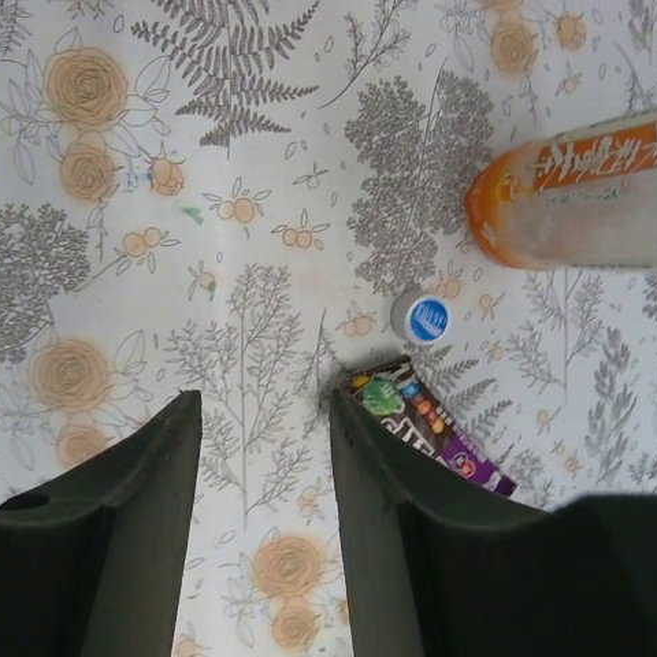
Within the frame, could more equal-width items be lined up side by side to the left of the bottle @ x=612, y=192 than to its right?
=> yes
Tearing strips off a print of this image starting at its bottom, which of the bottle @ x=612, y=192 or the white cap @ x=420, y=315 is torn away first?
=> the white cap
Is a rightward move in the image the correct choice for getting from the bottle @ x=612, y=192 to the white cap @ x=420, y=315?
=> no
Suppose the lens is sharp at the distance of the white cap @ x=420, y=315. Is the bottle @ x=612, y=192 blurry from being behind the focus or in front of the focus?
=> in front of the focus
